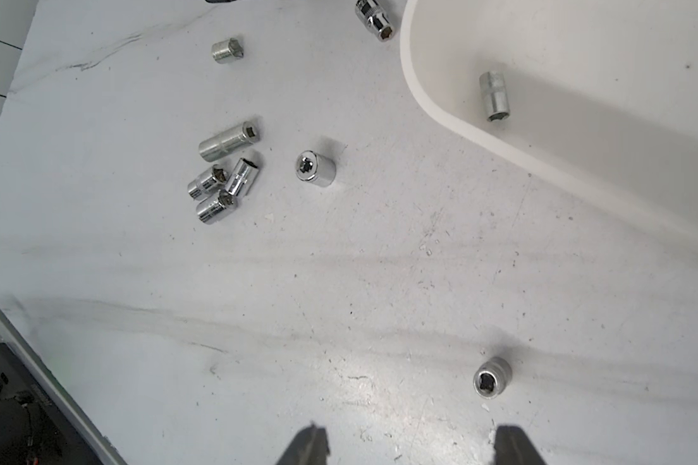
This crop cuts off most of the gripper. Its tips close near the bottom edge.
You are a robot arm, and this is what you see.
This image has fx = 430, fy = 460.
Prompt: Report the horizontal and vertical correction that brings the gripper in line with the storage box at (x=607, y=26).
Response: Right by 10.4 centimetres, up by 6.7 centimetres

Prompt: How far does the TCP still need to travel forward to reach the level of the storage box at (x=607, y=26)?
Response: 18.5 centimetres

